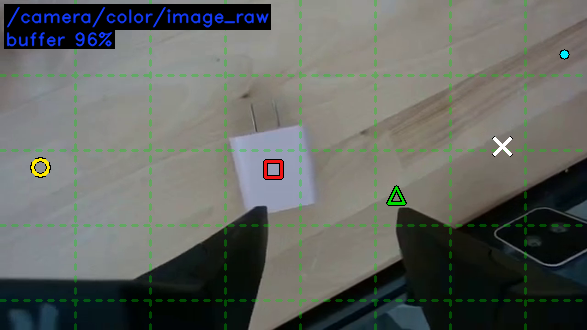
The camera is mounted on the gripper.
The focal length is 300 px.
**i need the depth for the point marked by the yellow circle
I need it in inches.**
6.1 inches

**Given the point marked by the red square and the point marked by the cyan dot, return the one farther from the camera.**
the point marked by the cyan dot

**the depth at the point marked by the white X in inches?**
8.0 inches

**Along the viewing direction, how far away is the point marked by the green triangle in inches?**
7.6 inches

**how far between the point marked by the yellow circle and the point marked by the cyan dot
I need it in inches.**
13.0 inches

